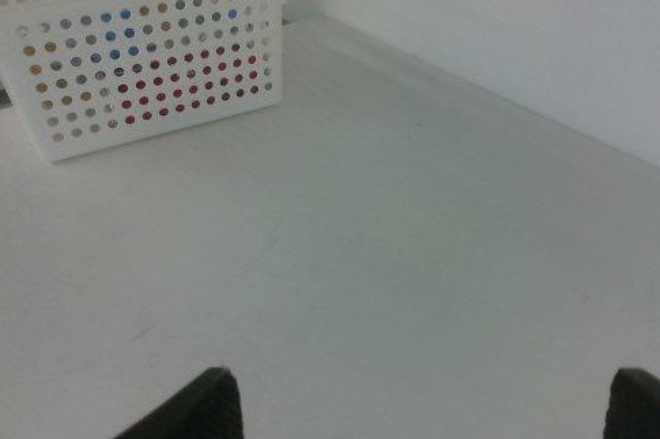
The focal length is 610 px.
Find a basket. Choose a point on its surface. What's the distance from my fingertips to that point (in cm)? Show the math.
Where the fingertips would meet: pixel (429, 407), depth ~ 11.9 cm
Basket: pixel (124, 69), depth ~ 54.4 cm
Forward = object depth - fingertip depth = 54.4 - 11.9 = 42.5 cm
Right of the fingertips ~ -24.4 cm
Down from the fingertips ~ -18.4 cm
Straight-line distance = sqrt(forward**2 + right**2 + down**2) = sqrt(42.5**2 + (-24.4)**2 + (-18.4)**2) = 52.3 cm
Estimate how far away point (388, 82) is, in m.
0.722
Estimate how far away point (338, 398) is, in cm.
38.8
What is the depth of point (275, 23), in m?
0.611
